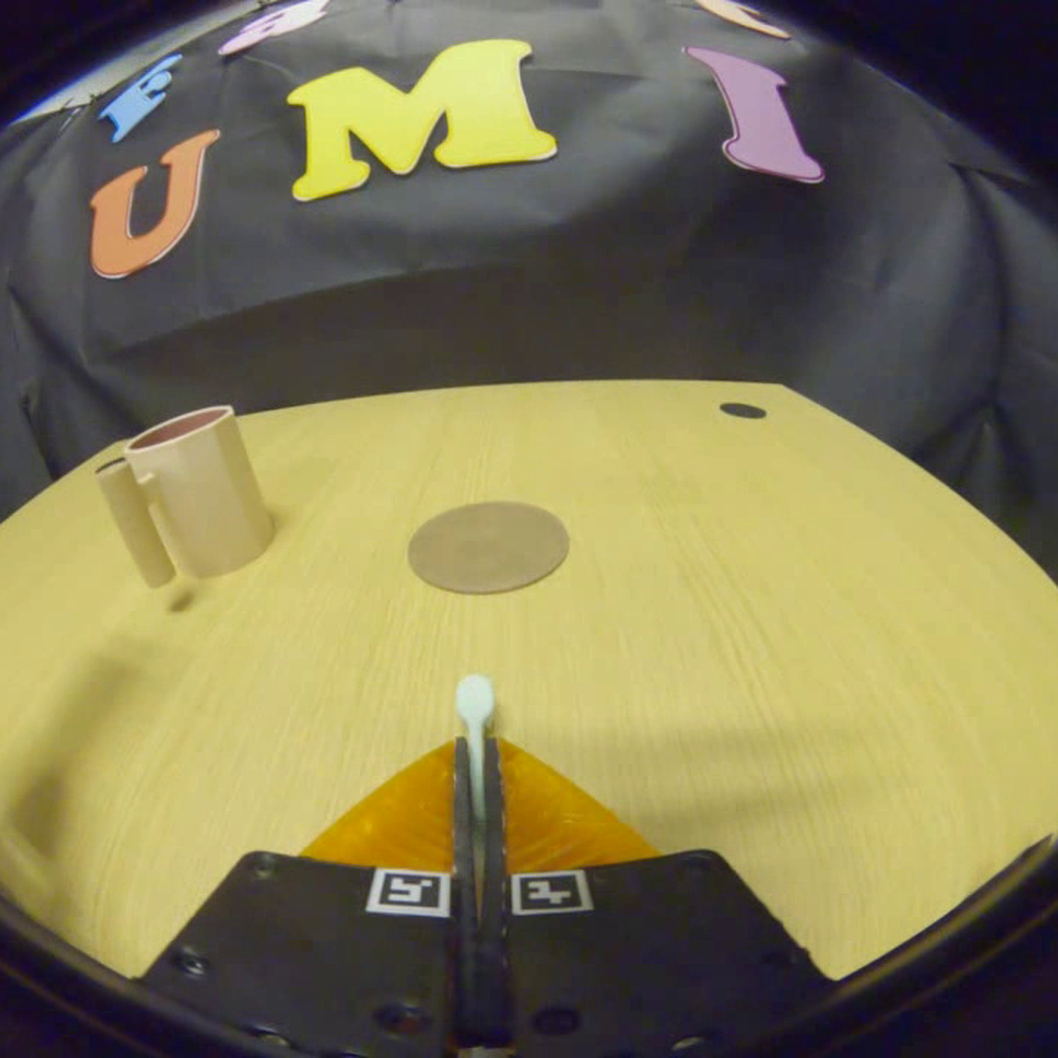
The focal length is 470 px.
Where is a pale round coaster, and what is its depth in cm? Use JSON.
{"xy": [487, 548], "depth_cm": 27.2}
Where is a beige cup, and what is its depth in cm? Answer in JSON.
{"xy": [180, 490], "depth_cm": 23.3}
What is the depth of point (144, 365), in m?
0.593
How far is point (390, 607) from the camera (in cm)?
23.5
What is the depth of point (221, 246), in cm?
48.6
